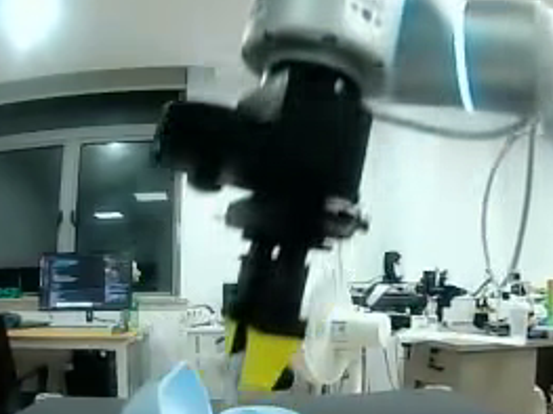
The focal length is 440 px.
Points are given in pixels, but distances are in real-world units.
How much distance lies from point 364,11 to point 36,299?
2.856m

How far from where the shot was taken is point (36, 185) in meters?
2.852

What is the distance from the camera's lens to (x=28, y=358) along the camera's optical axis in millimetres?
1831

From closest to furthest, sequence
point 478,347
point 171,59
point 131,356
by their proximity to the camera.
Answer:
1. point 478,347
2. point 131,356
3. point 171,59

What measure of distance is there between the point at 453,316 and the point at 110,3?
8.157ft

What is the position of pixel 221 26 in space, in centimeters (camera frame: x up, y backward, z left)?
(112.7, -255.1, 31.4)

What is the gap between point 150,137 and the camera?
299.5 cm

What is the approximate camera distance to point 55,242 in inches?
109.68

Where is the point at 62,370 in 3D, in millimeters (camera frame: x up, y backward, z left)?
(-767, -1891, 1067)

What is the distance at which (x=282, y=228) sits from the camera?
23.3cm

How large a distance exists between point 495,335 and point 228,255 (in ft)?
5.605

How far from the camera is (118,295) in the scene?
2254 mm

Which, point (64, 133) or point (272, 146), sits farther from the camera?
point (64, 133)

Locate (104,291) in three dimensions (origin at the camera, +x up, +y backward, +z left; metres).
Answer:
(-0.430, -2.249, 0.938)

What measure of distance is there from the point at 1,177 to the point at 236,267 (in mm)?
1895

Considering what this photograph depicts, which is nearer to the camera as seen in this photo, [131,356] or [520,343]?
[520,343]

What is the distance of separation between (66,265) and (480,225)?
8.693 ft

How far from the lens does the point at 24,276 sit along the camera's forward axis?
270.5cm

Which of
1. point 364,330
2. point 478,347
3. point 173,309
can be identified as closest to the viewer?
point 364,330

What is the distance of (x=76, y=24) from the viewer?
2.325 meters

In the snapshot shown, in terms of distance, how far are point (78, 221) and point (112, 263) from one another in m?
0.742

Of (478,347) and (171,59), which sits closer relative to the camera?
(478,347)

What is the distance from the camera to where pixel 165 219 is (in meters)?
2.888
